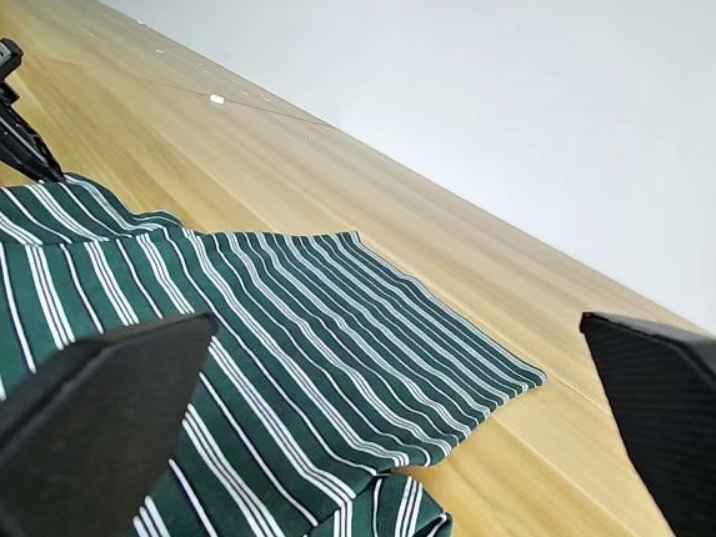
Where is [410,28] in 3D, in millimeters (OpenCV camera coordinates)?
(101, -461, 762)

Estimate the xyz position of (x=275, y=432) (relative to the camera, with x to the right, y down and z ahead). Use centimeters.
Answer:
(-4.5, 9.0, 20.2)

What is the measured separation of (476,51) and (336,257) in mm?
542

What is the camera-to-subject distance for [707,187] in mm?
552

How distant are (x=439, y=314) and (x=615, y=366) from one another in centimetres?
29.3

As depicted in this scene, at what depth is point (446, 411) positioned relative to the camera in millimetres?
263

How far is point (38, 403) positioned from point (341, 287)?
0.309m

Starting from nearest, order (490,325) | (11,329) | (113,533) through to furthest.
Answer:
(113,533) → (11,329) → (490,325)

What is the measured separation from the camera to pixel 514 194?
0.715 meters

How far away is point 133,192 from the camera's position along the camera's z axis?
364 millimetres

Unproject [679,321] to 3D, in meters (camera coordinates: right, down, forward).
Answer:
(0.504, 0.084, 0.583)

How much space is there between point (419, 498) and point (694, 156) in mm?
656

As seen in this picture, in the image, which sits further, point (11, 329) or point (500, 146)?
point (500, 146)

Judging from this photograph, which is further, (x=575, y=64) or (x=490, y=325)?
(x=575, y=64)

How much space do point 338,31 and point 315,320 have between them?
762 millimetres

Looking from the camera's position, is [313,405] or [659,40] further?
[659,40]

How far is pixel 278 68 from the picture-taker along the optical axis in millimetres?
929

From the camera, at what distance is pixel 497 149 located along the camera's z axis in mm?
718

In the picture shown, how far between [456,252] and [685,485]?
0.494 meters

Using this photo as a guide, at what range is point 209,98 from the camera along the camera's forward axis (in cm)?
74.8

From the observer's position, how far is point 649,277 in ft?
2.005

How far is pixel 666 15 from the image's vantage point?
0.549 meters

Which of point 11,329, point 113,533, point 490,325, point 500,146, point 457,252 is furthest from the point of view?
point 500,146
